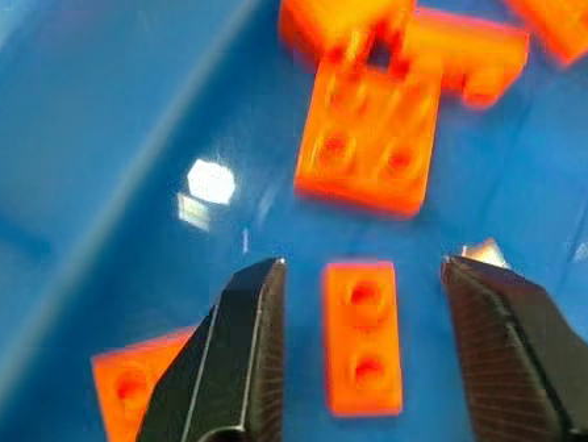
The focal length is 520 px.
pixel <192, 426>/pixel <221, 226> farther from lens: pixel <221, 226>
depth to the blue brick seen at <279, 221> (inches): Blue brick not visible.
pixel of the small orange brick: <362, 338>
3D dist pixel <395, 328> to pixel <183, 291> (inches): 2
